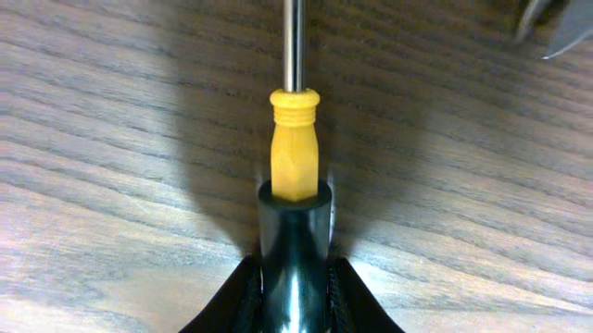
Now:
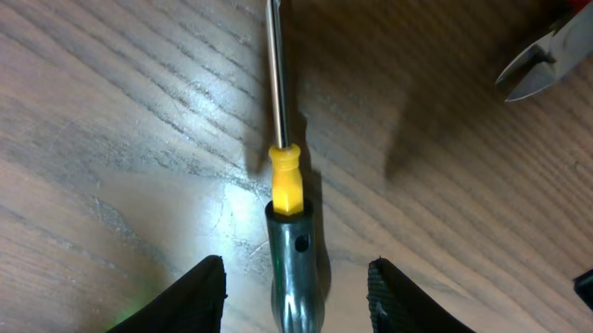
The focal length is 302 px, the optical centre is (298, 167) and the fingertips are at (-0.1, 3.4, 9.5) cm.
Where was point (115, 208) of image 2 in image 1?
[130, 316]
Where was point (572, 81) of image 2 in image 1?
out of view
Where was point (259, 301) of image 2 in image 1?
out of view
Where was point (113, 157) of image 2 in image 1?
[105, 270]
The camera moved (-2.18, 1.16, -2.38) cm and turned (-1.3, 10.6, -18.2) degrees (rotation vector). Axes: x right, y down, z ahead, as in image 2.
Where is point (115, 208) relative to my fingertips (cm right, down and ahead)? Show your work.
Same point in image 1: (130, 316)
Lens distortion: small
With the camera's turn undone = (130, 316) rotated by (1.3, -10.6, 18.2) degrees = (5, 252)
Shift in x = 5 - 115 = -110 px
Pixels from centre = 5 - 298 = -293 px
Depth = (focal length * move right - pixels from centre * move ahead) / shift = (302 * (-2.18) - (-293) * (-2.38)) / (-110) = (-658.36 - 697.34) / (-110) = -1355.7 / (-110) = 12.3 cm
Right of the camera = (x - centre x) * depth / focal length = (115 - 298) * 12.3 / 302 = -7.5 cm
Down from the camera = (y - centre y) * depth / focal length = (208 - 167) * 12.3 / 302 = 1.7 cm
From the fingertips = (right, down, depth) - fingertips = (-7.5, 1.7, 12.3) - (-0.1, 3.4, 9.5) = (-7.4, -1.7, 2.8) cm
Between the fingers? no
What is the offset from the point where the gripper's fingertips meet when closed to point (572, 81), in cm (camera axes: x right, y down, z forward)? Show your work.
Same point in image 1: out of view, so can't triangulate
Estimated depth ≈ 9.8 cm
Right of the camera = (x - centre x) * depth / focal length = (572 - 298) * 9.8 / 302 = 8.9 cm
Down from the camera = (y - centre y) * depth / focal length = (81 - 167) * 9.8 / 302 = -2.8 cm
From the fingertips = (right, down, depth) - fingertips = (8.9, -2.8, 9.8) - (-0.1, 3.4, 9.5) = (9.0, -6.2, 0.3) cm
Between the fingers? no
